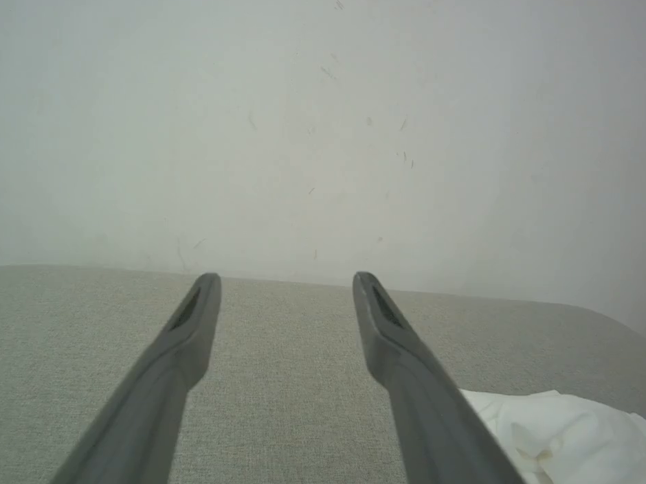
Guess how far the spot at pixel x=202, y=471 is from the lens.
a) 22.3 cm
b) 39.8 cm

a

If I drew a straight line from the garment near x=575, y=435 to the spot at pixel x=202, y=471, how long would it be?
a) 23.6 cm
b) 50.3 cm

a

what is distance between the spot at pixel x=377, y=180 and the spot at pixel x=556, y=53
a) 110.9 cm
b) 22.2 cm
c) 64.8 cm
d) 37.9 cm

d

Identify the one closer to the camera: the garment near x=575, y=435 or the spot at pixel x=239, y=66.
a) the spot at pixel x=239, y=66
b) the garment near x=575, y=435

b

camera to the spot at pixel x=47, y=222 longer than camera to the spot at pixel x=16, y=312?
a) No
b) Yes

b

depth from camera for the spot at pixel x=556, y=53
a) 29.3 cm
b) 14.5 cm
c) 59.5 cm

c

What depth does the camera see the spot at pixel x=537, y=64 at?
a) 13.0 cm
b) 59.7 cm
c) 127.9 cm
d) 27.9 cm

b

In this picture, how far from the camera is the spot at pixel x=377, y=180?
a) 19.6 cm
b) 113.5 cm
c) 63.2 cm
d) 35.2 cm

c

